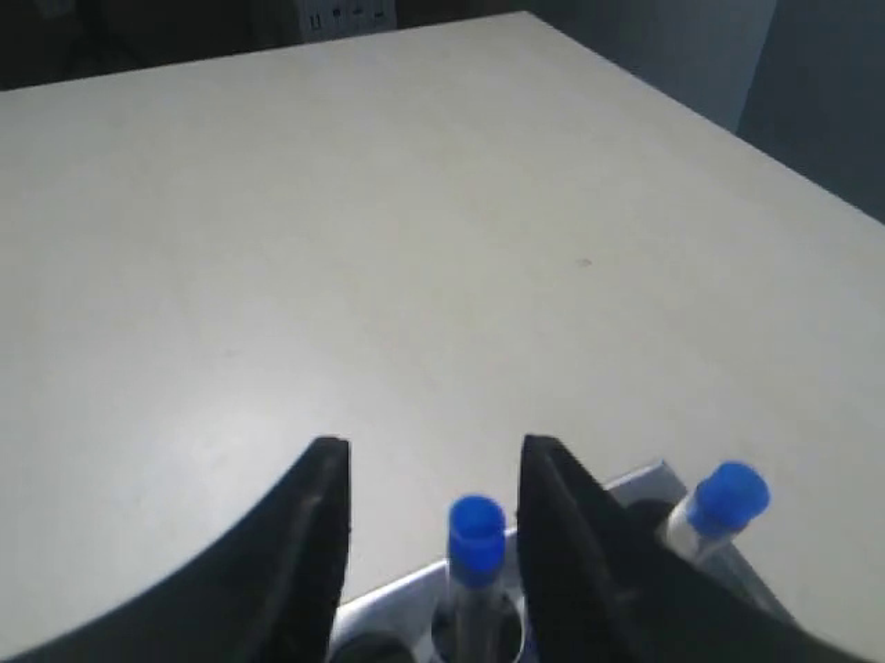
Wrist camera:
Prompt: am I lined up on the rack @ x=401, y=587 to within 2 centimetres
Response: No

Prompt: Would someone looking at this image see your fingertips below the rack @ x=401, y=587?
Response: No

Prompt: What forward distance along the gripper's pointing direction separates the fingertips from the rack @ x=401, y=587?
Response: Roughly 2.8 centimetres

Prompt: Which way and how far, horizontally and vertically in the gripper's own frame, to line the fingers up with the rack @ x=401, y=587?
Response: 0.8 centimetres to the left, 4.9 centimetres down

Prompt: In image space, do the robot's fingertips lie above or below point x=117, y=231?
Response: Below

